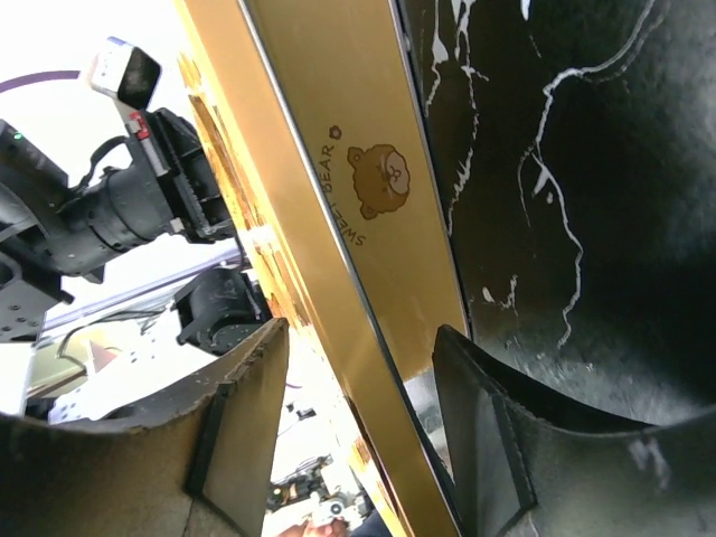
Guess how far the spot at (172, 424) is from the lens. 0.066 m.
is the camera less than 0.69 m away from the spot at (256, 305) Yes.
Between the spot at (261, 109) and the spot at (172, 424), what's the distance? 0.065 m.
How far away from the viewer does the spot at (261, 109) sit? 0.094 m.
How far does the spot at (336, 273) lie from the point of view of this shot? 0.105 m.
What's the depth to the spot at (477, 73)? 0.117 m.
